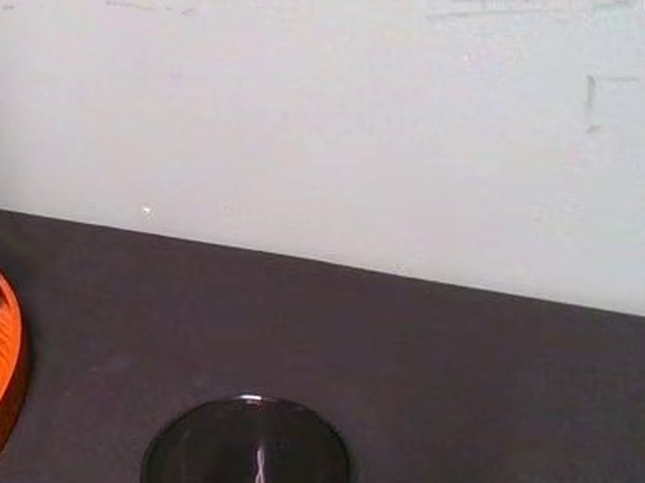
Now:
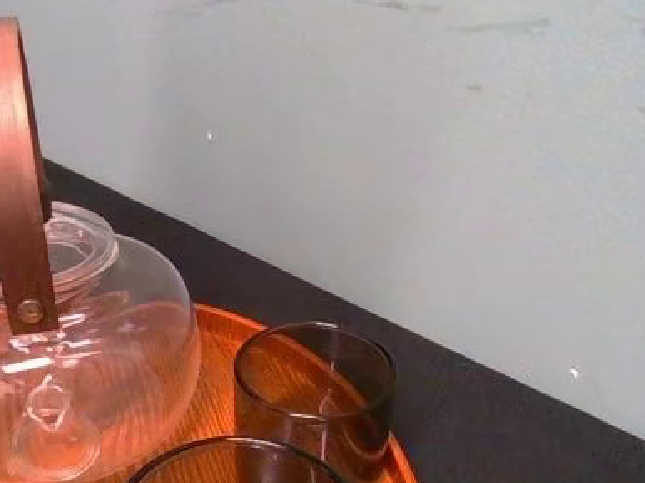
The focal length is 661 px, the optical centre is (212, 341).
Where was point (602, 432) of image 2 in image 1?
[166, 243]
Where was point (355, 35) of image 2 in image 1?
out of view
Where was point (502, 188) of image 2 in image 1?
[52, 81]
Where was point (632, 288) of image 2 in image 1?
[151, 134]
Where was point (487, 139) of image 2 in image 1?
[29, 46]
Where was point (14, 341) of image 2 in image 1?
out of view
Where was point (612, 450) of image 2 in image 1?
[170, 251]
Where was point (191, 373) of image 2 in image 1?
out of view
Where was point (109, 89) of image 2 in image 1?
out of view
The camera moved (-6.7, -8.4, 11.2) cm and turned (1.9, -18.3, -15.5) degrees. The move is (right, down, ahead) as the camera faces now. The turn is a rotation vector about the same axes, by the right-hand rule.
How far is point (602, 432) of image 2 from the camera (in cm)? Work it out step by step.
Match in image 1: (166, 243)
Lens distortion: small
Without the rotation = (166, 243) rotated by (-1.9, 18.3, 15.5) degrees = (404, 282)
Parallax in x = 404 - 602 = -198 px
Pixels from centre = 404 - 212 = 192 px
Depth = (focal length * move right - pixels from centre * move ahead) / parallax = (661 * (-6.7) - 192 * 11.2) / (-198) = (-4428.7 - 2150.4) / (-198) = -6579.1 / (-198) = 33.2 cm
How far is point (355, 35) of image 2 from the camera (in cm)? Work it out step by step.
Match in image 1: out of view, so can't triangulate
Depth ≈ 37.4 cm
